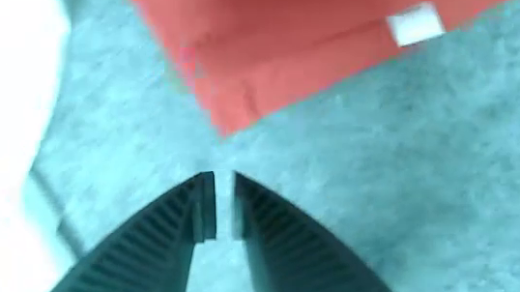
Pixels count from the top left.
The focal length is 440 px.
Estimate the small white tag's real width, not how big it looks in the image. No need to be exact.
2cm
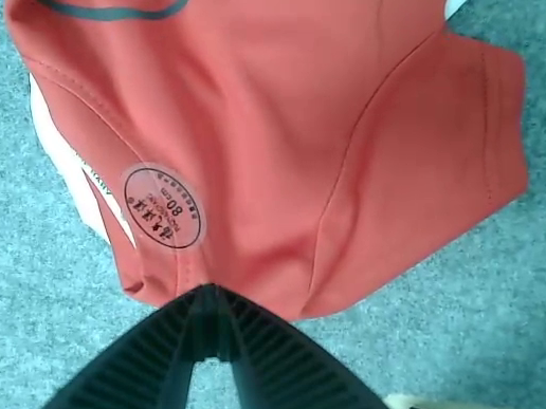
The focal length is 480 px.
Estimate the round size sticker's real width, not how big it looks in the image. No need to be exact.
2cm
